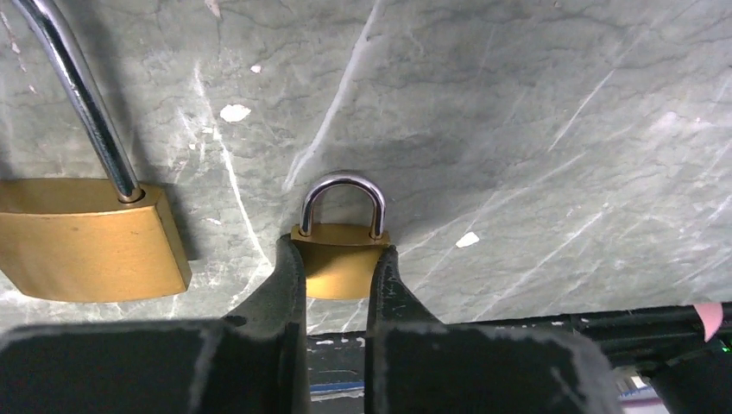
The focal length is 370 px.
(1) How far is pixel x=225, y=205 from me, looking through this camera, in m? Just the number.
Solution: 0.13
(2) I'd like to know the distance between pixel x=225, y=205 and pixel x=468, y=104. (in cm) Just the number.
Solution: 9
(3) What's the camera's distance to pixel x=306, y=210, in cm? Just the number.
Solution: 13
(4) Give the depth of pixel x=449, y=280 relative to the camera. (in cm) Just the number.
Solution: 18
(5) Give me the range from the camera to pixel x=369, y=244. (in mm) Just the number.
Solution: 138
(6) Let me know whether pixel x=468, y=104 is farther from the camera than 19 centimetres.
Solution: Nope
